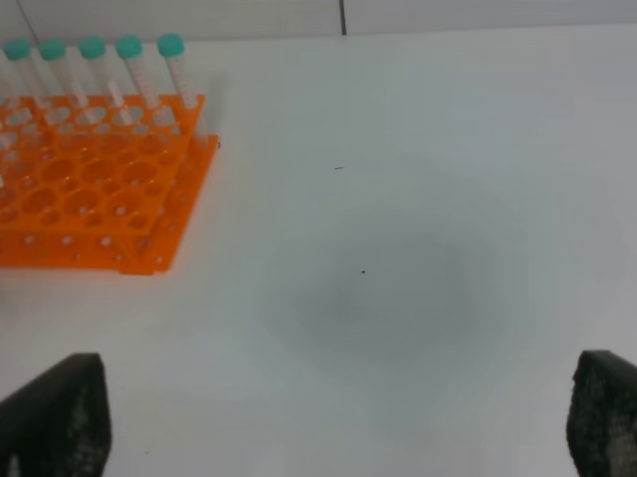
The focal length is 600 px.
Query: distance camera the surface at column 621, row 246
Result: ~45.3 centimetres
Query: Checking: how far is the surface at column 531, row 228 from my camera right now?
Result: ~47.5 centimetres
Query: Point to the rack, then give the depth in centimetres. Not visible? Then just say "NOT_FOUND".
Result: column 90, row 188, 48.5 centimetres
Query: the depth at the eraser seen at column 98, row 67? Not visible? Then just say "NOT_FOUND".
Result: NOT_FOUND
